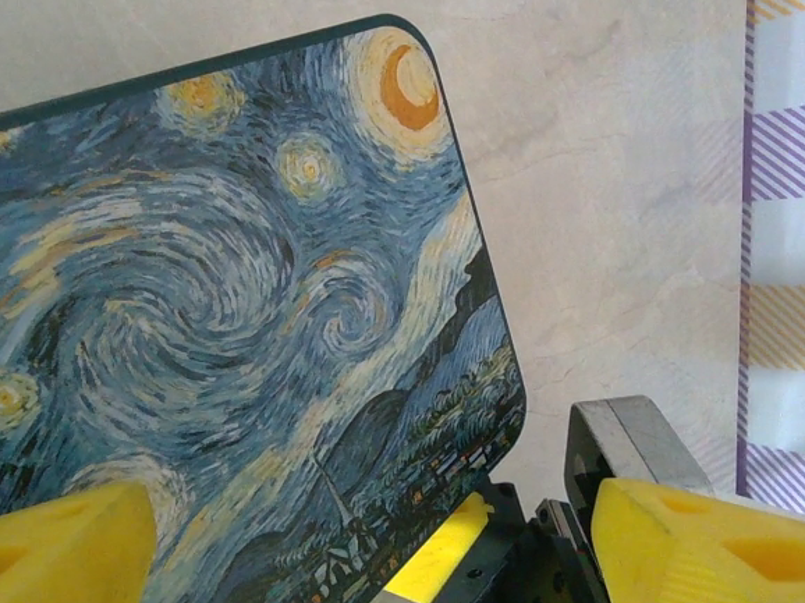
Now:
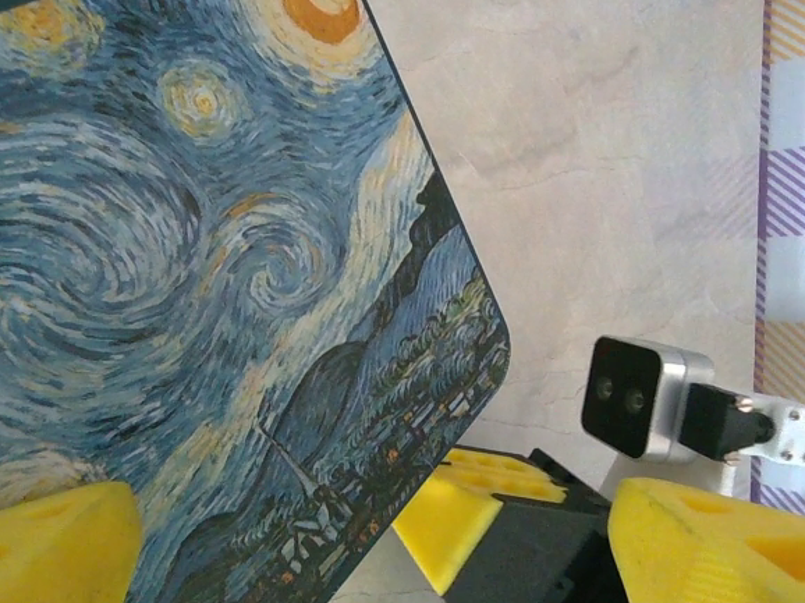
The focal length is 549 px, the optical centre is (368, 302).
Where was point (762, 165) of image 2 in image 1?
[747, 128]
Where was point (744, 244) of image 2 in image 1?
[729, 210]
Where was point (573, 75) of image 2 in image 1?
[553, 57]
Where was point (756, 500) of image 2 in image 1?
[743, 458]
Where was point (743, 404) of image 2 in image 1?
moved
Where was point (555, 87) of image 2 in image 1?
[534, 70]
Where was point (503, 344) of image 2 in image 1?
moved
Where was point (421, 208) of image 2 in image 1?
moved
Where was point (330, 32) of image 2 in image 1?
moved
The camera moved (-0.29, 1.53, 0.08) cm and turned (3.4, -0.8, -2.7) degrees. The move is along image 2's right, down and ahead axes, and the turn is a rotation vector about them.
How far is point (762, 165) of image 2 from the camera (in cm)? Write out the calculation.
Same point in image 1: (747, 128)
Lens distortion: small
Corrected for the turn = (747, 128) rotated by (-3.4, 0.8, 2.7) degrees = (759, 180)
Disparity in y = 180 − 165 = 15 px
Pixels from centre = 180 − 302 = -122 px
Depth = (focal length × move down − pixels from centre × move ahead) ÷ disparity = (549 × 1.53 − (-122) × 0.08) ÷ 15 = (839.97 − (-9.76)) ÷ 15 = 849.73 ÷ 15 = 56.6 cm
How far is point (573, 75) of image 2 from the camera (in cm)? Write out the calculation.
Same point in image 1: (553, 57)
Lens distortion: small
Corrected for the turn = (553, 57) rotated by (-3.4, 0.8, 2.7) degrees = (567, 103)
Disparity in y = 103 − 75 = 28 px
Pixels from centre = 103 − 302 = -199 px
Depth = (focal length × move down − pixels from centre × move ahead) ÷ disparity = (549 × 1.53 − (-199) × 0.08) ÷ 28 = (839.97 − (-15.92)) ÷ 28 = 855.89 ÷ 28 = 30.6 cm
